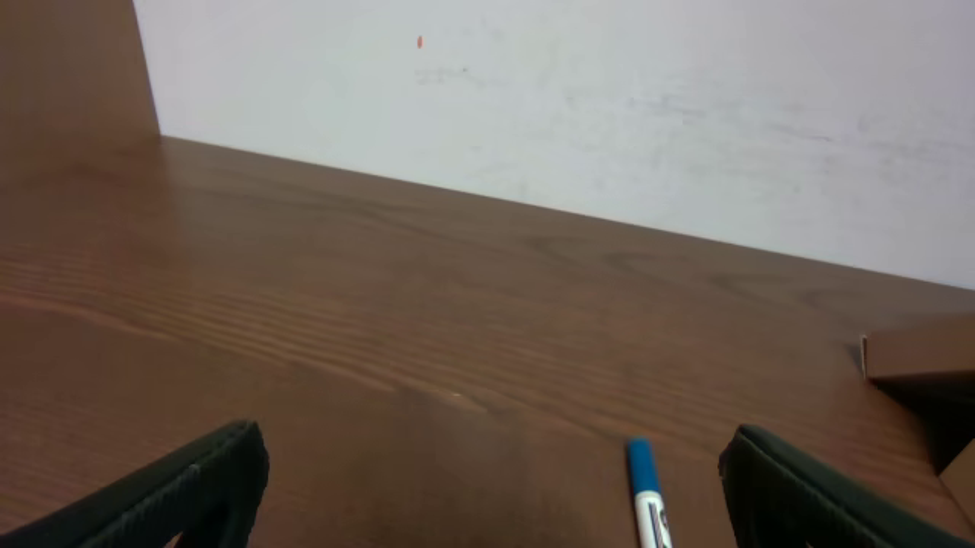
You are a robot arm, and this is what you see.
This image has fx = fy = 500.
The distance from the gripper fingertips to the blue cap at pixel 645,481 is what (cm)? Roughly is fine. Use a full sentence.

The gap between the jaw tips and the blue cap at pixel 645,481 is about 22 cm.

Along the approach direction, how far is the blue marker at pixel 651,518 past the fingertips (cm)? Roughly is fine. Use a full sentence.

Along where the gripper points, the separation between its tips and the blue marker at pixel 651,518 is 10 cm.

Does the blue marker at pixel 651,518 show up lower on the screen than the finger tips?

Yes.

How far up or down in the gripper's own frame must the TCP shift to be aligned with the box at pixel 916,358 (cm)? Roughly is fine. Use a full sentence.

In the gripper's own frame, the vertical correction needed to align with the box at pixel 916,358 is 15 cm down.

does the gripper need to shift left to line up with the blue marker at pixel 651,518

No

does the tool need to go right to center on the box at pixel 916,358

Yes

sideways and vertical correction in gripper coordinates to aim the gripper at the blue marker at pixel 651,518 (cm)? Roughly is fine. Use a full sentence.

To center the blue marker at pixel 651,518 on the tool axis, the gripper moves 8 cm right and 16 cm down.

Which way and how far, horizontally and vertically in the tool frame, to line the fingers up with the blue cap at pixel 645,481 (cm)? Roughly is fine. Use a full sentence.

The in-plane displacement from the gripper axis to the blue cap at pixel 645,481 amounts to 9 cm right and 15 cm down.

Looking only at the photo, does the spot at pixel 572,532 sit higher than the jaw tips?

No.

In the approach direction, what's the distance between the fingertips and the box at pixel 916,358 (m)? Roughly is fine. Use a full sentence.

Projected onto the approach axis, the distance from the fingertips to the box at pixel 916,358 comes to 0.24 m.

